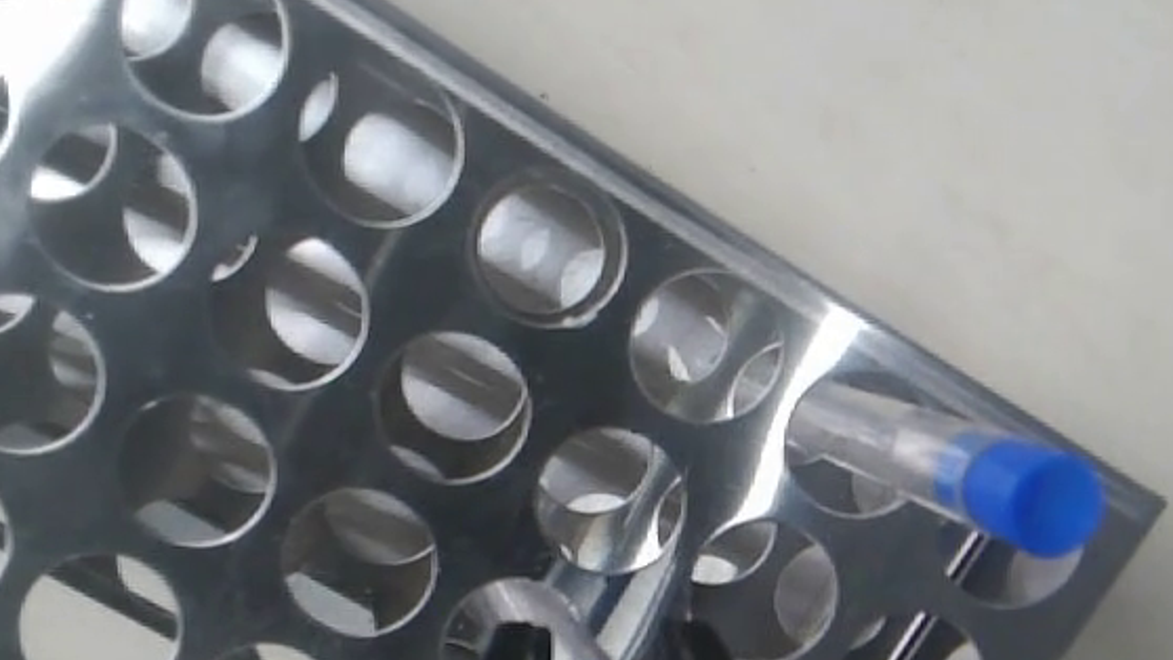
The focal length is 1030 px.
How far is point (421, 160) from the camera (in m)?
0.216
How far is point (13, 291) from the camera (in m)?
0.140
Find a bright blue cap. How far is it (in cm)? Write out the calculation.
Pixel: (1037, 497)
Opposite edges: (1016, 544), (1048, 449)
Apparent span = sqrt((1048 - 1016)^2 + (544 - 449)^2) = 100 px
Physical span: about 1.1 cm
Depth = focal length * physical span / apparent span = 1030 * 1.1 / 100 = 11.3 cm
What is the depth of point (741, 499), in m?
0.149
